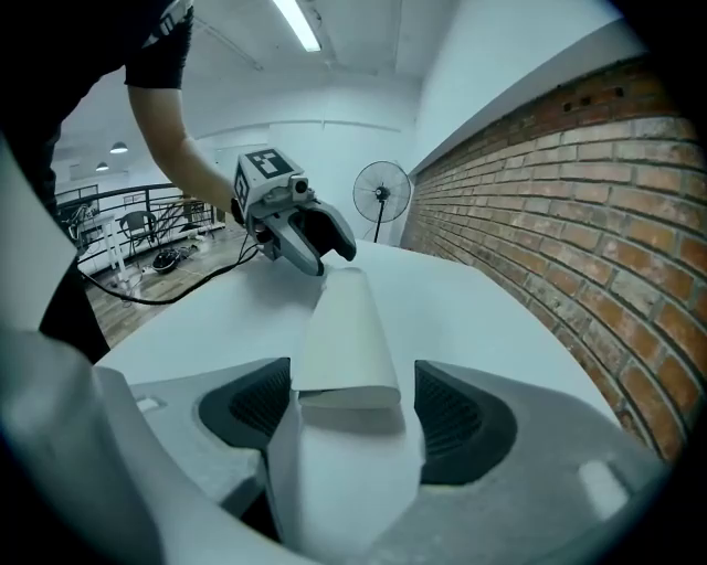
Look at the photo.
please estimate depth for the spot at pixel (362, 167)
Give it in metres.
Approximately 2.403 m.
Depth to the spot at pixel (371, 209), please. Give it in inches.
Approximately 92.8 in.
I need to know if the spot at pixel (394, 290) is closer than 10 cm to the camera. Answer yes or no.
No.
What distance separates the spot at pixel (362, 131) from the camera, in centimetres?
Approximately 214.3 cm.
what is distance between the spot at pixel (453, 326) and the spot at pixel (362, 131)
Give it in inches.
Approximately 122.7 in.
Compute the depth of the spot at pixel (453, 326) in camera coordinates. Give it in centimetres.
Approximately 21.9 cm.
